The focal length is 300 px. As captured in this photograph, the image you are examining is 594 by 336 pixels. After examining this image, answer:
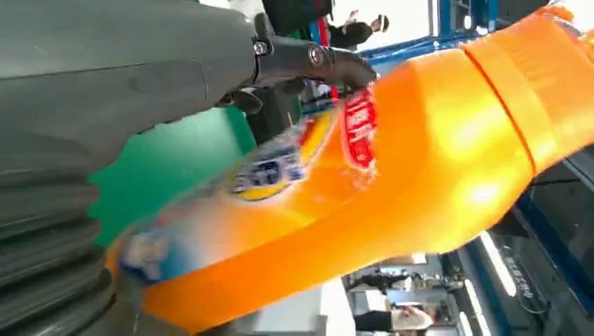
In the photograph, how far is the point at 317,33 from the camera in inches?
85.06

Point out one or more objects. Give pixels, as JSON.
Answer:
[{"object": "bottle", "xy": [392, 182]}]
